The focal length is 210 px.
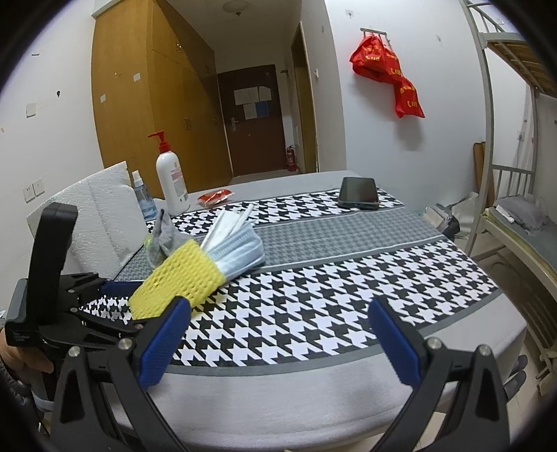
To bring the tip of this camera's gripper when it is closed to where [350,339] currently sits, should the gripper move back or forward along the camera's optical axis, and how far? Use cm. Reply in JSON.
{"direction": "forward", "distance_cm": 2.4}

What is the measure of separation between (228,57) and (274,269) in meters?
4.18

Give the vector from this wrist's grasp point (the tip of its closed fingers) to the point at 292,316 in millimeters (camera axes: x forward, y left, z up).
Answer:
(56, -12, -37)

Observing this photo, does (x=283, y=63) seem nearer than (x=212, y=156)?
No

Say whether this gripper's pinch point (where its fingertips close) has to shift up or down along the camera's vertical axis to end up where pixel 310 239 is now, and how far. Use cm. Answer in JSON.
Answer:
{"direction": "up", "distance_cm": 3.3}

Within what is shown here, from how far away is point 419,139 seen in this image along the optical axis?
118.8cm

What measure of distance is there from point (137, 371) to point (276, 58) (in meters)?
4.22

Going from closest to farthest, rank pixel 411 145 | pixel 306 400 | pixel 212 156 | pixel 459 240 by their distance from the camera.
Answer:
1. pixel 306 400
2. pixel 411 145
3. pixel 459 240
4. pixel 212 156

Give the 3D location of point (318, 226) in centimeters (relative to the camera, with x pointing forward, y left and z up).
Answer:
(32.3, -6.0, 1.5)

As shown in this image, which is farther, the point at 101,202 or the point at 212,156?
the point at 212,156

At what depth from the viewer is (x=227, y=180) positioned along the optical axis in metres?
3.37

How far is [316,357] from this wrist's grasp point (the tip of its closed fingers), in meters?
0.07

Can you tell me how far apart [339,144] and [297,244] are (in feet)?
4.29

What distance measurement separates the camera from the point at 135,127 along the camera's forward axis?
1.14m

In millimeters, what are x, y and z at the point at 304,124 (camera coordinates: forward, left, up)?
(2507, -330, 1474)

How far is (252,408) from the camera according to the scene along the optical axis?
113mm

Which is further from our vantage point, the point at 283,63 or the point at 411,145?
the point at 283,63

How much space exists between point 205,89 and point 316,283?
315.3 centimetres

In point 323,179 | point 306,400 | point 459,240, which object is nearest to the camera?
point 306,400

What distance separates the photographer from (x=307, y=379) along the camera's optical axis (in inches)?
5.10

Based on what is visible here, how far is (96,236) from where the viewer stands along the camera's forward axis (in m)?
0.23

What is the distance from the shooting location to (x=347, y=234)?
0.29m

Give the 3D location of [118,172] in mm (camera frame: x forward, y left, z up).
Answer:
(276, 275, 110)

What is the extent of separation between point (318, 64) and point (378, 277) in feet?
5.93

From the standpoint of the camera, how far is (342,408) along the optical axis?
0.10 m

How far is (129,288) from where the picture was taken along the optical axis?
0.20m
